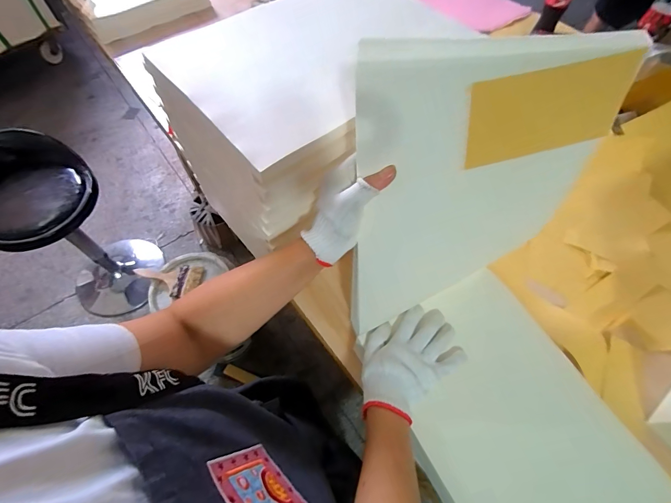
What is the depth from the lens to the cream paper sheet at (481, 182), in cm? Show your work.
Opposite edges: (363, 39), (363, 335)
Real size parallel to the image plane: about 35.5 cm
Size in pixels = 335 - 39 = 296 px
Focal length: about 350 px
Depth = focal length * real size / size in pixels = 350 * 35.5 / 296 = 42.0 cm
